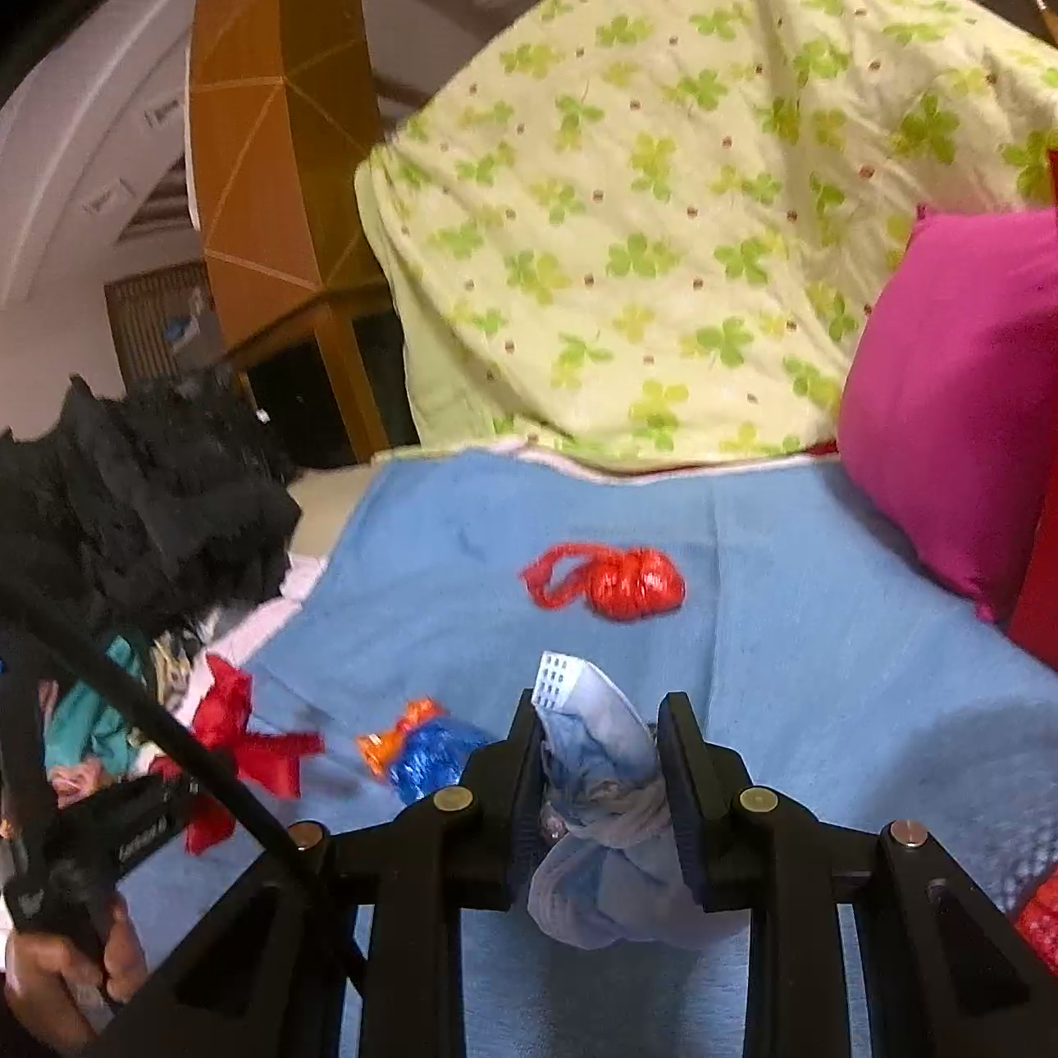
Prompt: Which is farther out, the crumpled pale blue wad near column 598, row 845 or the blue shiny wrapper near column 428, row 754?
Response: I'd go with the blue shiny wrapper.

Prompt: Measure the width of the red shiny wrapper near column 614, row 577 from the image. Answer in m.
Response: 0.057 metres

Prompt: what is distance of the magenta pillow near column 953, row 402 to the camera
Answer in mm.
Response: Somewhere near 298 millimetres.

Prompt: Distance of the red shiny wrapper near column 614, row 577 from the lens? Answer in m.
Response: Close to 0.398 metres.

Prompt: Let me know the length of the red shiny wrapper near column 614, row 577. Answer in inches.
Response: Maybe 5.5 inches.

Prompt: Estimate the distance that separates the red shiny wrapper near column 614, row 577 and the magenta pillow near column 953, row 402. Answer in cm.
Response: They're about 30.8 centimetres apart.

